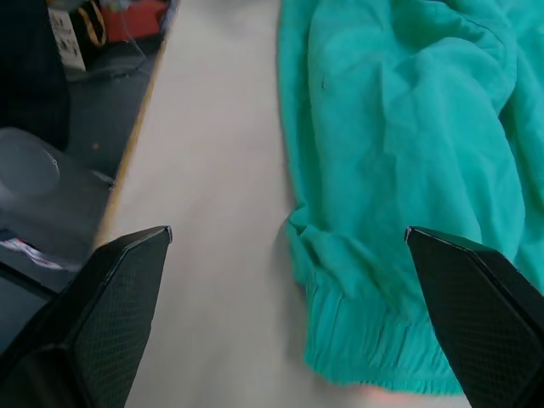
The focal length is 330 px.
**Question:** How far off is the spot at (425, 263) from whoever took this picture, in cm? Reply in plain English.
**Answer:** The depth is 9.2 cm.

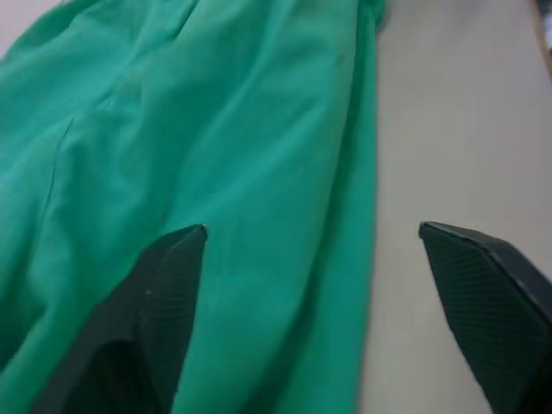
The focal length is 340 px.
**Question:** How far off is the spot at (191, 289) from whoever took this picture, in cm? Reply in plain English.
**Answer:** The depth is 8.6 cm.

